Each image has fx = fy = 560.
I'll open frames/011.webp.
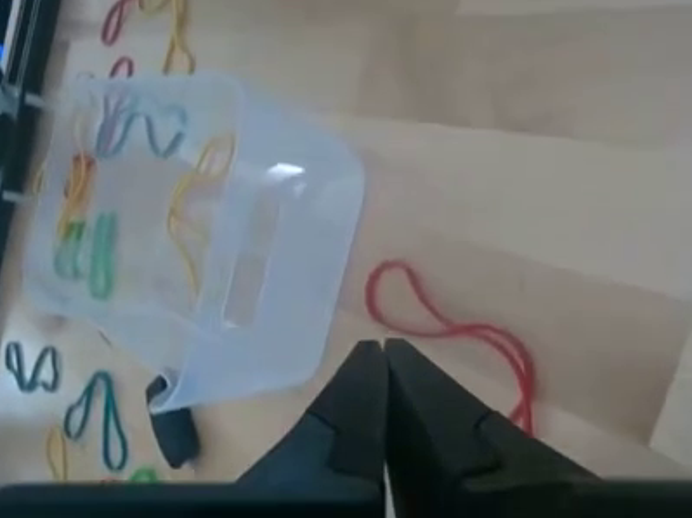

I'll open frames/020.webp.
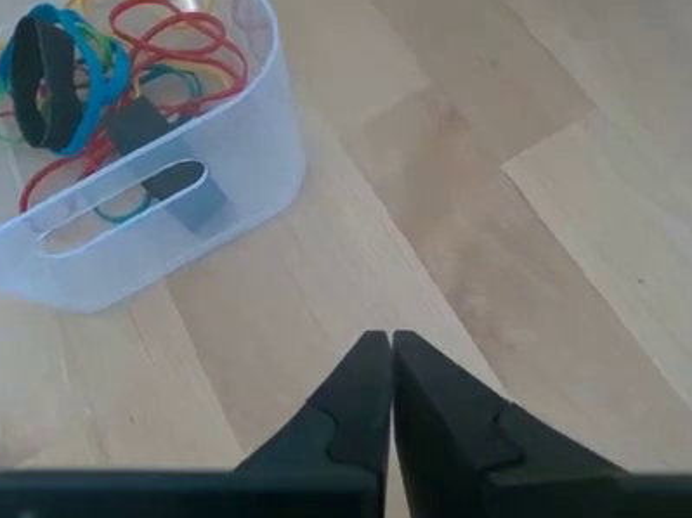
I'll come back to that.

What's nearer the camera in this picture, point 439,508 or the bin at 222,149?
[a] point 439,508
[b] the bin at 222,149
a
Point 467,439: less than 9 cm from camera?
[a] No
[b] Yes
b
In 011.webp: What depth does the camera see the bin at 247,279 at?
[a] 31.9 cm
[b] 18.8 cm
a
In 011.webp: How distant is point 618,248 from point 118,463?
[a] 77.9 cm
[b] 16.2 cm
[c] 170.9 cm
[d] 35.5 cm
d
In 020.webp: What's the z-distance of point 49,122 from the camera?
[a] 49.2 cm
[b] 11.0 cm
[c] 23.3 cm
c
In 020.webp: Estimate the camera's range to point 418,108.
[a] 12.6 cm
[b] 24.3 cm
b
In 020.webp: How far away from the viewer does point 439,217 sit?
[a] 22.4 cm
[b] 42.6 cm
a
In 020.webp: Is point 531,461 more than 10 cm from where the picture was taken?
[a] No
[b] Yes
a
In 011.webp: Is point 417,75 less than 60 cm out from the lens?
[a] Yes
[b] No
a
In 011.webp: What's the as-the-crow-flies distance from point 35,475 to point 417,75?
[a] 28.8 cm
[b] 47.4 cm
b
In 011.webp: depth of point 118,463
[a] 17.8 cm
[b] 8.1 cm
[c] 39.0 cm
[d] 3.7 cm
c
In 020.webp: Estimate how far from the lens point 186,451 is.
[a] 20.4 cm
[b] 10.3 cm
a
